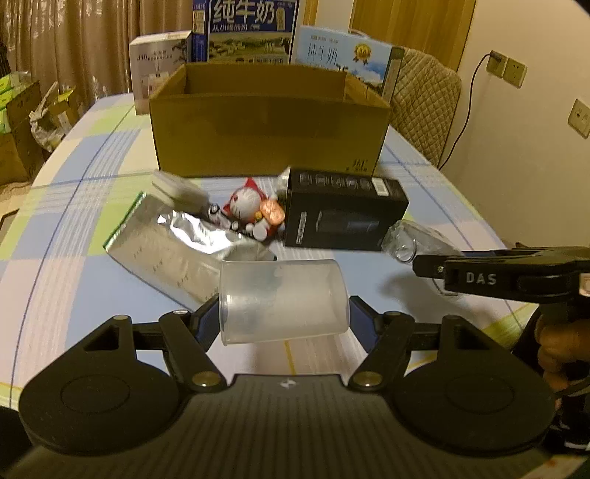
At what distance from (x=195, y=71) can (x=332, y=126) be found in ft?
0.983

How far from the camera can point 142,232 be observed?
24.6 centimetres

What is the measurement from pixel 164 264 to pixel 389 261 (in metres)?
0.245

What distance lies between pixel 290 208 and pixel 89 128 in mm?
554

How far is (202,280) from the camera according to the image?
22.5 cm

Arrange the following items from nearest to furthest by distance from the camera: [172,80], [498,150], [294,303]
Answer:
[294,303] → [172,80] → [498,150]

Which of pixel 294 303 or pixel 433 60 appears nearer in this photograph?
pixel 294 303

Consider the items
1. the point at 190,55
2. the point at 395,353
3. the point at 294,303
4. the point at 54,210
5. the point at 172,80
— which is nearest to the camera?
the point at 395,353

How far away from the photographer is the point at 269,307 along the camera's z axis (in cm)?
13.0

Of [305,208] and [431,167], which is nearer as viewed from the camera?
[305,208]

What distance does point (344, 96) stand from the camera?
0.498 m

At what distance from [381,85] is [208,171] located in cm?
49.2

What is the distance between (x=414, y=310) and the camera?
0.867 ft

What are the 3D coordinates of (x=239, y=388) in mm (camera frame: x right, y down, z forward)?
(-11, 36, 57)

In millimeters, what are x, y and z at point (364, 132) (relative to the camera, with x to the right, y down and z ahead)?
(109, -145, 364)

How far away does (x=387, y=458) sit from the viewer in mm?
35

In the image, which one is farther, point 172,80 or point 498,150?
point 498,150

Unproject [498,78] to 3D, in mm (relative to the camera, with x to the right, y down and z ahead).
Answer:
(734, -541, 629)

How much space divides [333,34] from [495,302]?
0.694m

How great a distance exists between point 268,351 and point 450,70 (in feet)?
3.560

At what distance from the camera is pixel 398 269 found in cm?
30.3

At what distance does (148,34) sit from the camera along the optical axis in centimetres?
104.7

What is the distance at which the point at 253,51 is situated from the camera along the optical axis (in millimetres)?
512
